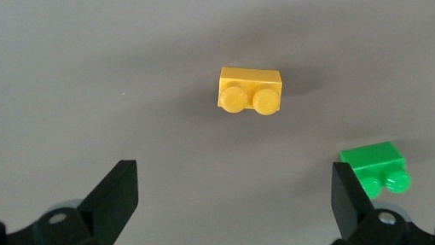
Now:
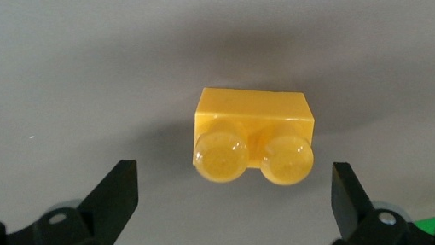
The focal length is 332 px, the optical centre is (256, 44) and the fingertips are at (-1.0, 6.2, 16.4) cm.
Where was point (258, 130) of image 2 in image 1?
[252, 87]
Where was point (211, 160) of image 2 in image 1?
[228, 101]
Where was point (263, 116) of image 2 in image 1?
[255, 81]
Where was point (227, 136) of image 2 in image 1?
[237, 89]
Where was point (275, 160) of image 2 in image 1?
[261, 102]
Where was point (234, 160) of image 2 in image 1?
[241, 101]
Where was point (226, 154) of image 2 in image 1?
[236, 98]
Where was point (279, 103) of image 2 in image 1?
[264, 75]
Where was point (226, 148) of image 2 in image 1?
[236, 95]
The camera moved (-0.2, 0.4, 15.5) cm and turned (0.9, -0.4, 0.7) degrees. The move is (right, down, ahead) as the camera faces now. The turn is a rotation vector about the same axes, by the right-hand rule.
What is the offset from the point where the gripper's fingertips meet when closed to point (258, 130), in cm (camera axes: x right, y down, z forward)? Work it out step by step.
Match in image 1: (252, 87)
Lens distortion: small
With the camera's turn undone = (252, 87) rotated by (-0.9, 0.4, -0.7) degrees = (255, 92)
Shift in y = 92 - 130 = -38 px
Pixels from centre = 92 - 44 = 48 px
Depth = (focal length * move down - pixels from centre * move ahead) / shift = (332 * 0.4 - 48 * 15.5) / (-38) = (132.8 - 744) / (-38) = -611.2 / (-38) = 16.1 cm
Right of the camera = (x - centre x) * depth / focal length = (258 - 256) * 16.1 / 332 = 0.1 cm
Down from the camera = (y - centre y) * depth / focal length = (130 - 44) * 16.1 / 332 = 4.2 cm
From the fingertips = (right, down, depth) - fingertips = (0.1, 4.2, 16.1) - (-1.0, 6.2, 16.4) = (1.1, -2.0, -0.3) cm
Would closing now pinch that exact spot? no
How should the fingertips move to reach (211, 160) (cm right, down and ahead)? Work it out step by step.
Match in image 1: (228, 101)
Lens distortion: small
With the camera's turn undone = (228, 101) rotated by (-0.9, 0.4, -0.7) degrees = (231, 107)
Shift in y = 107 - 160 = -53 px
Pixels from centre = 107 - 44 = 63 px
Depth = (focal length * move down - pixels from centre * move ahead) / shift = (332 * 0.4 - 63 * 15.5) / (-53) = (132.8 - 976.5) / (-53) = -843.7 / (-53) = 15.9 cm
Right of the camera = (x - centre x) * depth / focal length = (211 - 256) * 15.9 / 332 = -2.2 cm
Down from the camera = (y - centre y) * depth / focal length = (160 - 44) * 15.9 / 332 = 5.6 cm
From the fingertips = (right, down, depth) - fingertips = (-2.2, 5.6, 15.9) - (-1.0, 6.2, 16.4) = (-1.2, -0.6, -0.5) cm
Would closing now pinch that exact spot? yes
